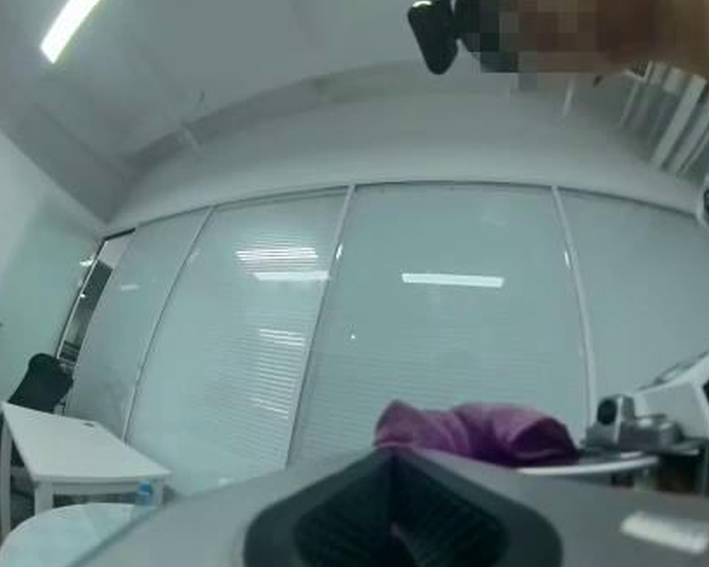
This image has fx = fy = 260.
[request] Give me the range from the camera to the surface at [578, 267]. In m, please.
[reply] Somewhere near 0.927 m.
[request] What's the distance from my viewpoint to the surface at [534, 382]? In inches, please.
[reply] It's roughly 30.7 in from the lens.
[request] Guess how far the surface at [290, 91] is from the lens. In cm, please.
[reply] About 211.6 cm.
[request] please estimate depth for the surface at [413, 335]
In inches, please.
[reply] Looks like 39.5 in.
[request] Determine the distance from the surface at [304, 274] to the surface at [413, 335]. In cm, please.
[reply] Roughly 63.0 cm in a straight line.
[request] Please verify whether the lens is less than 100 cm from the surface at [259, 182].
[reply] No
